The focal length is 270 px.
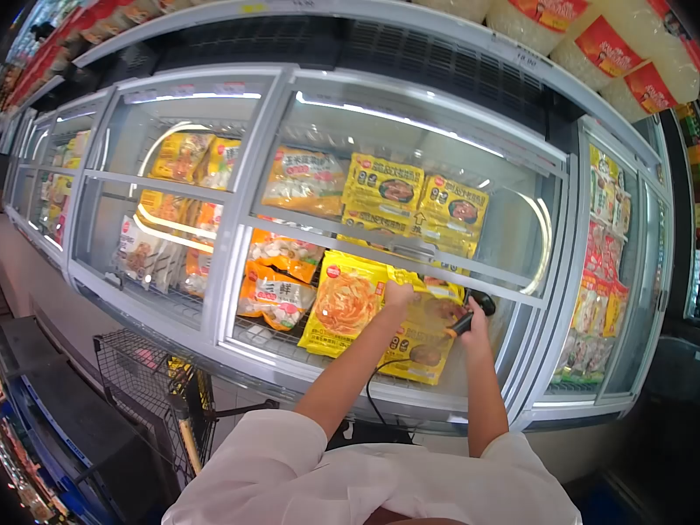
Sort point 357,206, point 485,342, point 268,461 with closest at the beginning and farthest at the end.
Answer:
point 268,461
point 485,342
point 357,206

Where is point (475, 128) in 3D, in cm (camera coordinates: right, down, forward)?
(28.3, -30.0, 50.0)

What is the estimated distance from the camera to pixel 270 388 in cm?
62.0

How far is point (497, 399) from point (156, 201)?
122.4 centimetres

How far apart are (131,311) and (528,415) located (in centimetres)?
99.7

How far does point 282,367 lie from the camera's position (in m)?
0.522

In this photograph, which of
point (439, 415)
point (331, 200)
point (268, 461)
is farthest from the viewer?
point (331, 200)

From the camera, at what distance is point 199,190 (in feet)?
1.661

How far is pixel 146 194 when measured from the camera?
820 mm

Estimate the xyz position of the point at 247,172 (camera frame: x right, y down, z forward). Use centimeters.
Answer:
(-21.1, -18.5, 50.0)

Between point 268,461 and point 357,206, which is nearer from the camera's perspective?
point 268,461

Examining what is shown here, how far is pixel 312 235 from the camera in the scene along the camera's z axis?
50.2cm

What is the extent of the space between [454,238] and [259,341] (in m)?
0.684

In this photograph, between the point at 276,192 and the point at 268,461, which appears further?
the point at 276,192

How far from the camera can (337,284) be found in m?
0.752

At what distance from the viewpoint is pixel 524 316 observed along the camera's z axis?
0.546 metres

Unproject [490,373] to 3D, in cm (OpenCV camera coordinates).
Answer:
(27.5, 21.8, 44.2)

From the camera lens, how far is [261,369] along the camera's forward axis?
1.698ft

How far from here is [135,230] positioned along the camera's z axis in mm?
748

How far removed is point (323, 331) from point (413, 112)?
0.612m

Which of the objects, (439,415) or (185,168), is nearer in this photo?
(439,415)

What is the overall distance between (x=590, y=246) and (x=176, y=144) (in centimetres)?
179.4

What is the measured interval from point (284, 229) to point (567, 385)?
36.47 inches
